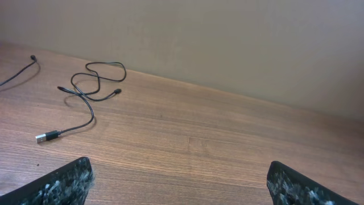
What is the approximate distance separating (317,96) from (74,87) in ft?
2.694

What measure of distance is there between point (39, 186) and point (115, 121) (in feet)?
1.074

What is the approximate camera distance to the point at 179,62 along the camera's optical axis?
0.619 m

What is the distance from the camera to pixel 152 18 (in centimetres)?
54.8

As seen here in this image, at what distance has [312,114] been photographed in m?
0.684

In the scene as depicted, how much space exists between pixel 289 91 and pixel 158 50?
503 mm

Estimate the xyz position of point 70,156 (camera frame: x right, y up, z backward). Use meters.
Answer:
(-0.174, -0.082, -0.283)

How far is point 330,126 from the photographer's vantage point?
640mm

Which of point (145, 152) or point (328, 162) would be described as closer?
point (145, 152)

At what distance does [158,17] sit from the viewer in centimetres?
54.6

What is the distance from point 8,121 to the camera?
1.013 ft

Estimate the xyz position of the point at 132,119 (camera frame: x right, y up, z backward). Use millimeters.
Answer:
(-107, -36, -396)

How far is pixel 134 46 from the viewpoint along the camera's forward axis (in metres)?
0.587

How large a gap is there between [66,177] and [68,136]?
0.928 ft

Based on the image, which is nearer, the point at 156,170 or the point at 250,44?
the point at 156,170

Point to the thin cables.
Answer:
[91,114]

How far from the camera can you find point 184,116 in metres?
0.458

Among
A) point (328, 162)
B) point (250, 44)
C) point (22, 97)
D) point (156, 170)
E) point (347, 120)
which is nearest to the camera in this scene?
point (156, 170)
